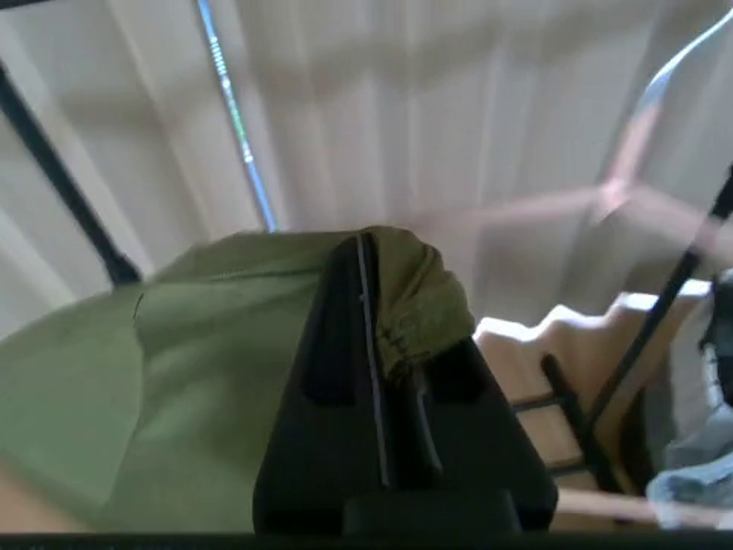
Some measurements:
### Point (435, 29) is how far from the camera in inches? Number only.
26.8

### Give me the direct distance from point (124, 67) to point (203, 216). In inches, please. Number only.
11.4

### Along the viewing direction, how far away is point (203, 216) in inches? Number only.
34.3

